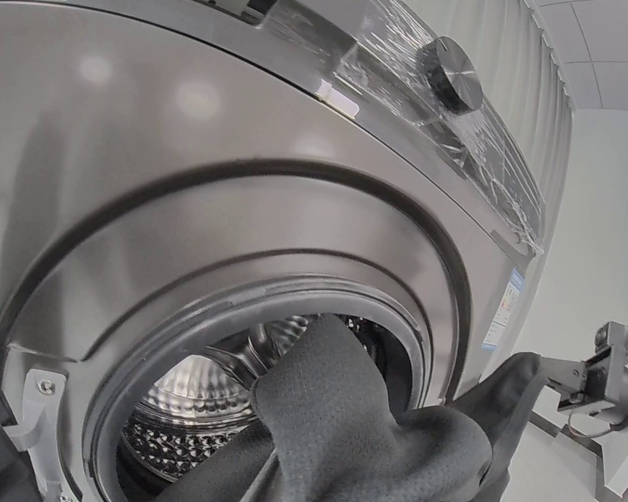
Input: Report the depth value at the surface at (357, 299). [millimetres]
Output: The surface at (357, 299) has a depth from the camera of 181 mm.
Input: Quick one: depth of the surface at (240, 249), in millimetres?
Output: The surface at (240, 249) appears at a camera distance of 145 mm.
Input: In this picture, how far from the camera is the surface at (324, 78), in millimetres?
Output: From the lens, the surface at (324, 78) is about 135 mm away.
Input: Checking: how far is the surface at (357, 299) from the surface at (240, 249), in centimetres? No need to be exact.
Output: In the real scene, the surface at (357, 299) and the surface at (240, 249) are separated by 9 cm, point to point.
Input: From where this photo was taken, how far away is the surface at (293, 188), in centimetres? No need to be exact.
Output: The camera is separated from the surface at (293, 188) by 15 cm.
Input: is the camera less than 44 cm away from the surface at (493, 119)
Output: yes
